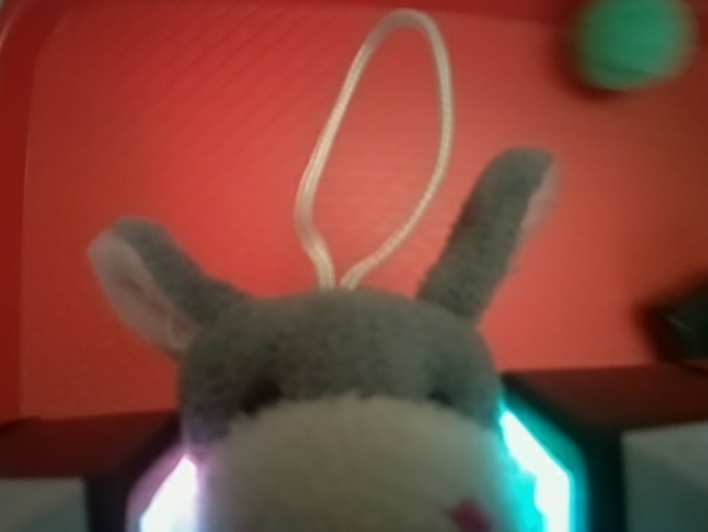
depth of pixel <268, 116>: 7.6 in
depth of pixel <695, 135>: 7.9 in
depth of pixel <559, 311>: 8.0 in
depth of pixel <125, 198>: 7.7 in
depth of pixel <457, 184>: 7.8 in
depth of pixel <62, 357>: 7.8 in
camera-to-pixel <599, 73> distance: 7.1 in
